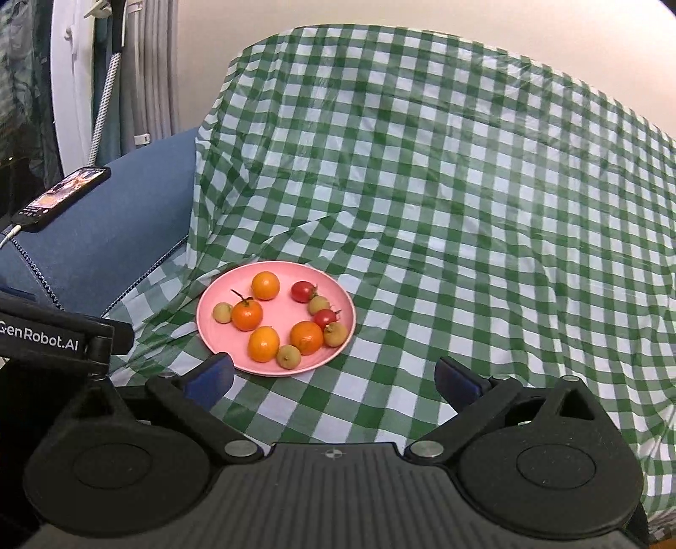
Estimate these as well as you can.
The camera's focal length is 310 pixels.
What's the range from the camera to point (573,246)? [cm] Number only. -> 51.2
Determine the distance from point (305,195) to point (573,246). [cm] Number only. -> 56.9
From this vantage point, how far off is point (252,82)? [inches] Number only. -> 23.1
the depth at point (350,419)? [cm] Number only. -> 30.7
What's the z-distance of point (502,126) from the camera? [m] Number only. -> 0.564
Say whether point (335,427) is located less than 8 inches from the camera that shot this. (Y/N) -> N
